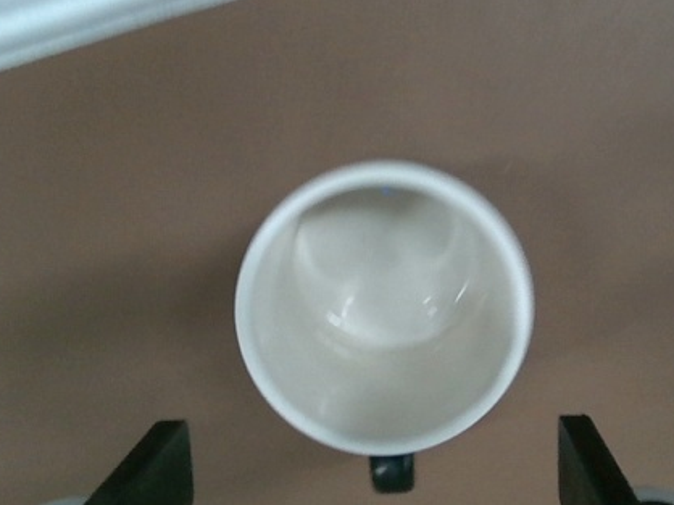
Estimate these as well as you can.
Input: Am I, at my fingertips, closer than 30 centimeters to the cup? Return a boolean.
Output: True
